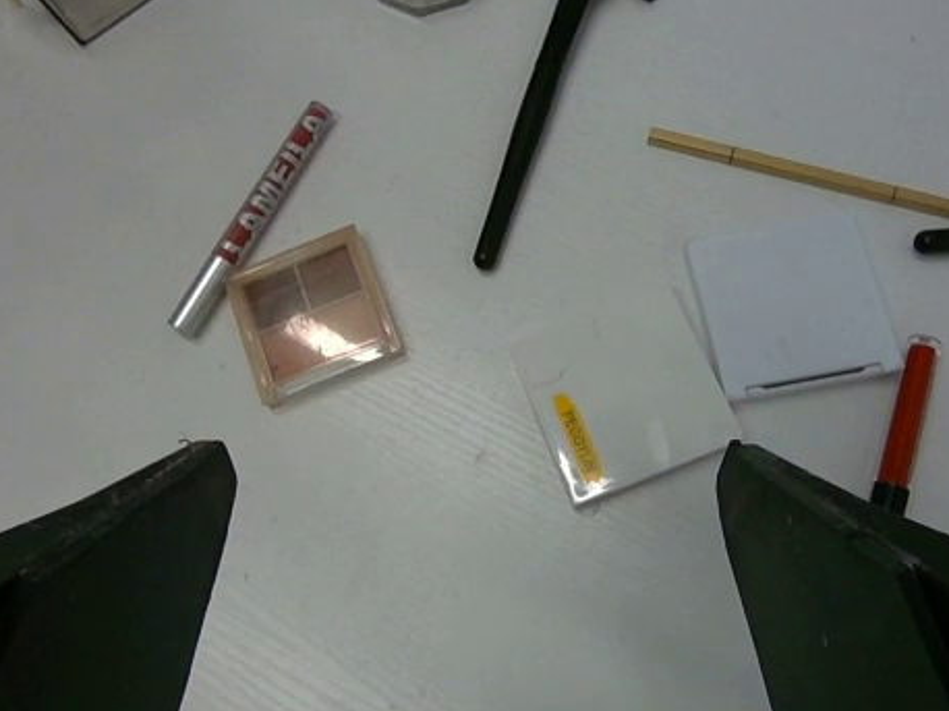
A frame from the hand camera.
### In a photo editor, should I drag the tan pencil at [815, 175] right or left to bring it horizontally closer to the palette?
left

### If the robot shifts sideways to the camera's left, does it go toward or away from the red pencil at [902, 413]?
away from

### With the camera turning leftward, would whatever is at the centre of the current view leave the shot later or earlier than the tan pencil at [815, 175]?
later

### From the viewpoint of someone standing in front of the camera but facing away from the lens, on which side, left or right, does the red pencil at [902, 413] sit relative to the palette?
right

